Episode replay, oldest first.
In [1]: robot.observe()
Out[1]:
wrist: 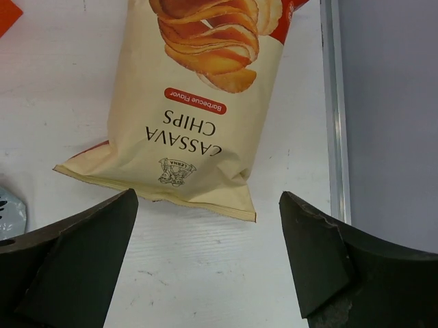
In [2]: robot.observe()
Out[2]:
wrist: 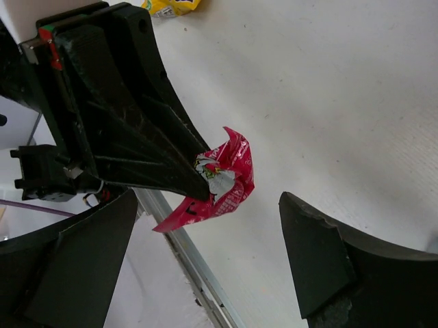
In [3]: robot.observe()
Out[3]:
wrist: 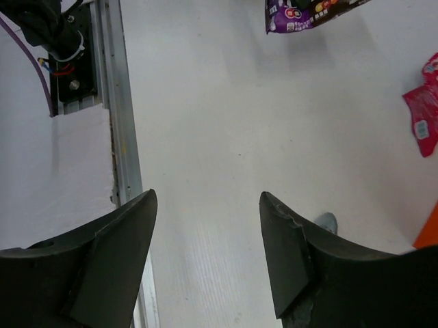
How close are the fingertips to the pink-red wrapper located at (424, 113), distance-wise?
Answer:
320 mm.
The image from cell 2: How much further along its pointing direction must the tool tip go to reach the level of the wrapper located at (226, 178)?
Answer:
22 mm.
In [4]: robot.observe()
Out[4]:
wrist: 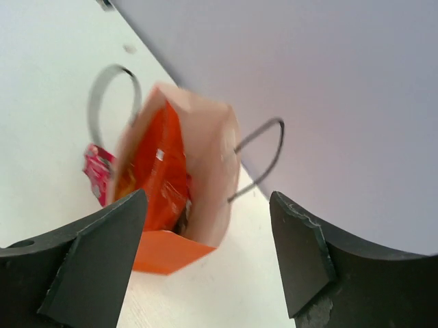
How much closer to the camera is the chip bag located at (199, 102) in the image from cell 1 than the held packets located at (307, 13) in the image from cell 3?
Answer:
75 mm.
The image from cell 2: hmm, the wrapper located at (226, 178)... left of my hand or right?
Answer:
Right.
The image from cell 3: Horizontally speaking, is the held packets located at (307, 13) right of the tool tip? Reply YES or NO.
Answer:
YES.
